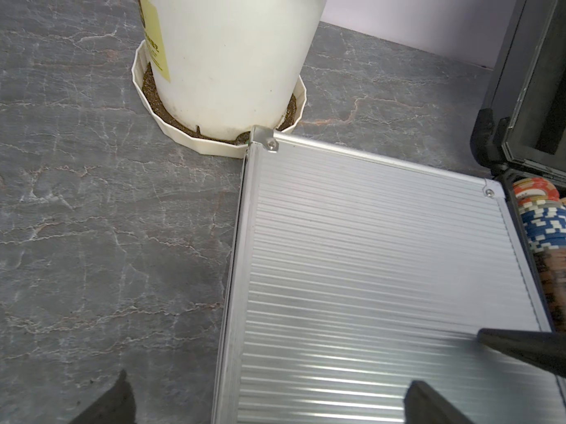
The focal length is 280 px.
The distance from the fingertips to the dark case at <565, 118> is 37 cm.
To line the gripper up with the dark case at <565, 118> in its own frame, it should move 29 cm to the right and 7 cm up.
